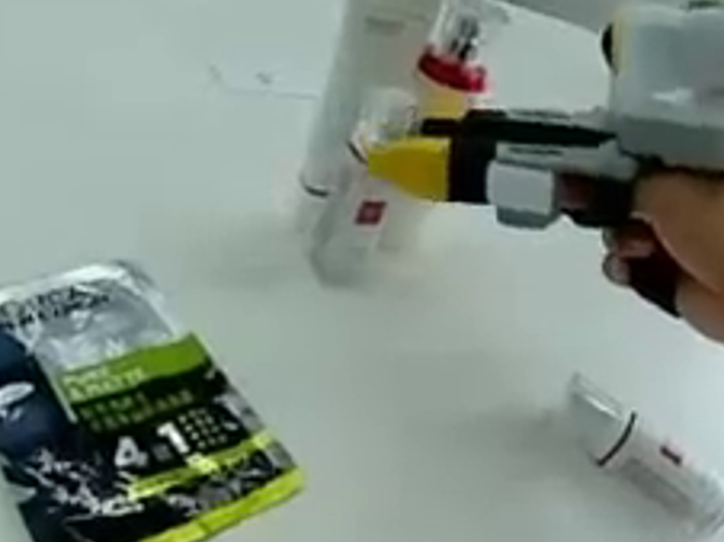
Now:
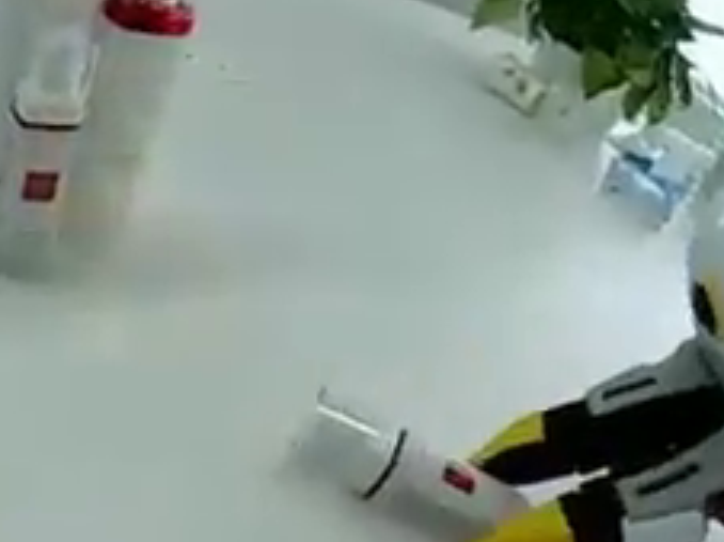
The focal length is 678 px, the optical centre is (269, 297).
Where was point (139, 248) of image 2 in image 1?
[425, 257]
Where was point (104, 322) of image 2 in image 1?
[406, 312]
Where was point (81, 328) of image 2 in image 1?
[391, 316]
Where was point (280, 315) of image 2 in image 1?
[534, 320]
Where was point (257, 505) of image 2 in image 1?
[524, 459]
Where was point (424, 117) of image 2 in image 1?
hidden
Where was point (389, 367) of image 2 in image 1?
[615, 369]
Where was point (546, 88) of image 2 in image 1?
out of view
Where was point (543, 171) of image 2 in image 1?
out of view
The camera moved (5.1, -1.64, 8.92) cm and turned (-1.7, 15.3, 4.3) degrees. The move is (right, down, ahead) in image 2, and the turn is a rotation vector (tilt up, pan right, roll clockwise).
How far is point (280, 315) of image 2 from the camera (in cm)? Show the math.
Same point in image 1: (534, 320)
Lens distortion: too large to triangulate
Depth by eye ≈ 35.8 cm
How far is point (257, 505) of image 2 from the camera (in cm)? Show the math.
Same point in image 1: (524, 459)
Lens distortion: too large to triangulate
Depth by eye ≈ 26.1 cm
